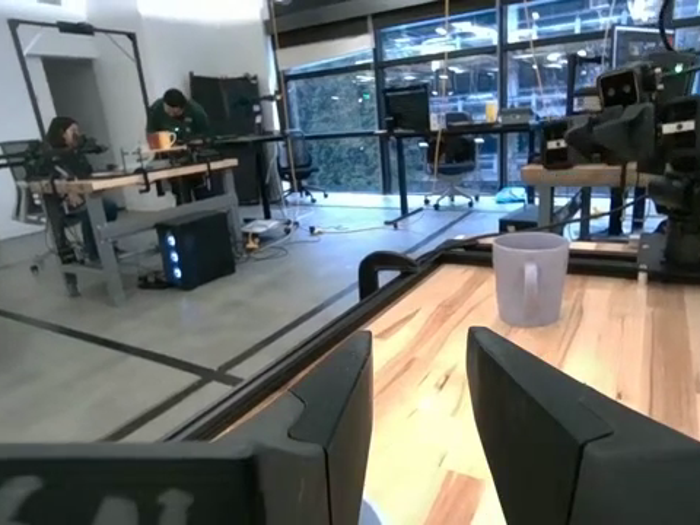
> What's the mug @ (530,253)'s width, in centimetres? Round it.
8
